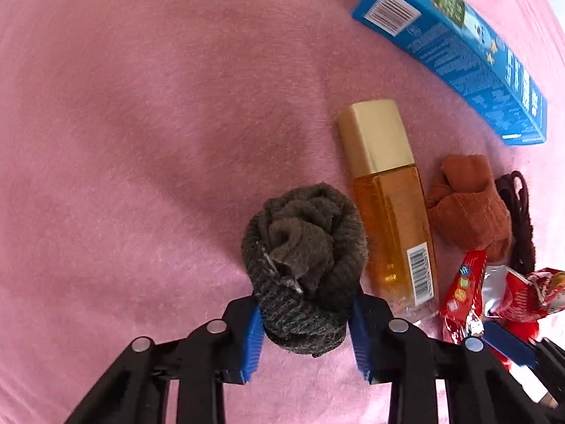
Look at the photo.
### Would lifting the amber bottle at 390,202 straight up in the picture leave it on the right side of the image?
A. no
B. yes
B. yes

### A pointer held at the amber bottle at 390,202 should indicate the grey rolled sock at 303,265. Which way in the image does it aim horizontally, right or left?
A. left
B. right
A. left

